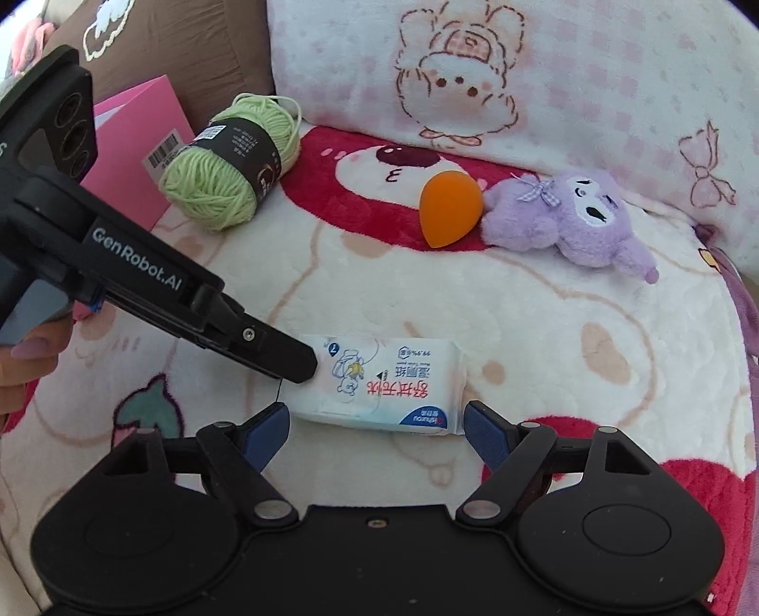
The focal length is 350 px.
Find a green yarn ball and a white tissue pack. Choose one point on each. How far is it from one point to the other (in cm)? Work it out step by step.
Green yarn ball: pixel (228, 166), depth ≈ 20.4 cm
White tissue pack: pixel (380, 384), depth ≈ 13.9 cm
Difference across the image ≈ 16.5 cm
Depth difference = 20.4 − 13.9 = 6.5 cm
Total distance = √(difference across the image² + depth difference²) = √(16.5² + 6.5²) = 17.7 cm
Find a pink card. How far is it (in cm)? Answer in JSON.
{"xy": [138, 142], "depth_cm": 21.6}
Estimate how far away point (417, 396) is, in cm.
13.4
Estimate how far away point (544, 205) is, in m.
0.18
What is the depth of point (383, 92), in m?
0.24
